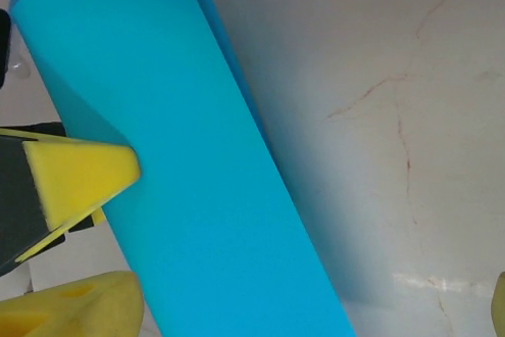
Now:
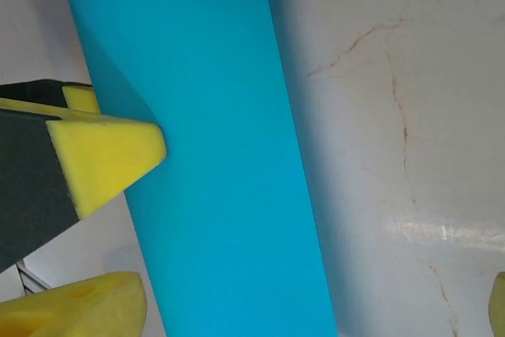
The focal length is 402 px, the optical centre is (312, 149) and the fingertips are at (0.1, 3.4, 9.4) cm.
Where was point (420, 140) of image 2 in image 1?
[422, 171]
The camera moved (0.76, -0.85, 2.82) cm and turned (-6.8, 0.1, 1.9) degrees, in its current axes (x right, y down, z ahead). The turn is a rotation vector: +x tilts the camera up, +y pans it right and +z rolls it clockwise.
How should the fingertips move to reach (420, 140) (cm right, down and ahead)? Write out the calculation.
In image 1: (422, 171)
Lens distortion: small
Without the rotation = (422, 171) rotated by (6.8, -0.1, -1.9) degrees = (421, 120)
Disparity in y = 120 - 140 = -20 px
Pixels from centre = 120 - 149 = -29 px
Depth = (focal length × move down - pixels from centre × move ahead) / disparity = (402 × (-0.85) - (-29) × 2.82) / (-20) = (-341.7 - (-81.78)) / (-20) = -259.92 / (-20) = 13.0 cm
Right of the camera = (x - centre x) × depth / focal length = (420 - 312) × 13.0 / 402 = 3.5 cm
Down from the camera = (y - centre y) × depth / focal length = (140 - 149) × 13.0 / 402 = -0.3 cm
Offset = (right, down, depth) - fingertips = (3.5, -0.3, 13.0) - (0.1, 3.4, 9.4) = (3.4, -3.7, 3.6) cm
Between the fingers? no
